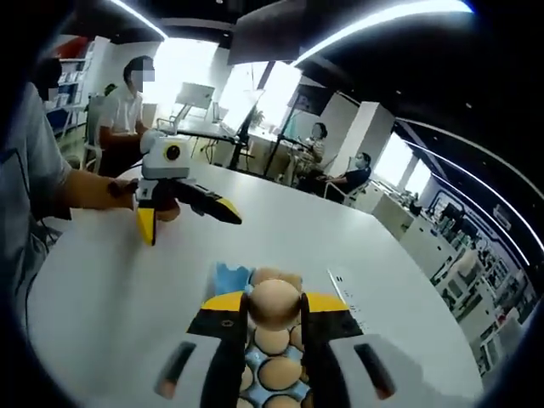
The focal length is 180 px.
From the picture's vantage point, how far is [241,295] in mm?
104

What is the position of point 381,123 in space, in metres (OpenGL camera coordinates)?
(2.531, 2.074, -3.337)

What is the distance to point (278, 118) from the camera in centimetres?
390.4

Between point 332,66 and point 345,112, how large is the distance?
60.14 inches

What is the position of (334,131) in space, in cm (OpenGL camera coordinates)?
(159.3, 212.0, -424.8)

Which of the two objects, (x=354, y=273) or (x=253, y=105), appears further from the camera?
(x=253, y=105)

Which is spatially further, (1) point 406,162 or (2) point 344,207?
(1) point 406,162

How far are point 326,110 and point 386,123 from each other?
5.177 ft

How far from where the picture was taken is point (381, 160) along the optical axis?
4629 millimetres

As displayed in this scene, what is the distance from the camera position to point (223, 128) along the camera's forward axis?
2.709ft

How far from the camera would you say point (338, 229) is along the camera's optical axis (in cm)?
60.1

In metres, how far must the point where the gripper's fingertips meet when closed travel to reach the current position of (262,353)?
0.108

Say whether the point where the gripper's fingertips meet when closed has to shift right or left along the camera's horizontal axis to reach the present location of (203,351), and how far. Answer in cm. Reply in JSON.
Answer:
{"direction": "left", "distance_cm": 3.8}

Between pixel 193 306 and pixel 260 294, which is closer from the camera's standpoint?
pixel 260 294

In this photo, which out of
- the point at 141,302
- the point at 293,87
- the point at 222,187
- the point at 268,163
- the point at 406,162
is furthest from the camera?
the point at 406,162

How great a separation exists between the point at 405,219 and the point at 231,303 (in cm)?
335.5

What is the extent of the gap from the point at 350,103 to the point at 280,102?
1987 millimetres

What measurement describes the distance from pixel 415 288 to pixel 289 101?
221.1 centimetres

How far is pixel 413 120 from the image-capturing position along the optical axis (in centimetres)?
285.0

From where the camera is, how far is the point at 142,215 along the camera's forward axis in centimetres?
16.1

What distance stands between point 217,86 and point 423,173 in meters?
7.041

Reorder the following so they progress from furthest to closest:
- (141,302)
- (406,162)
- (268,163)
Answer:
(406,162) → (268,163) → (141,302)

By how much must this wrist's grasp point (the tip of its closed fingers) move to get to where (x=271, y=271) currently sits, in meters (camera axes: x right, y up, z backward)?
(-0.016, -0.034, -0.128)

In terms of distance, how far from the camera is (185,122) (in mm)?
719

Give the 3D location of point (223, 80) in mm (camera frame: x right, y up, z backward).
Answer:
(-1213, 3142, -3344)

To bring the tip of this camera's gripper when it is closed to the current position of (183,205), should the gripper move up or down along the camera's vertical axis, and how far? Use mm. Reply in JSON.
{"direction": "up", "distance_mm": 69}

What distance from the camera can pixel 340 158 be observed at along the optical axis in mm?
4093
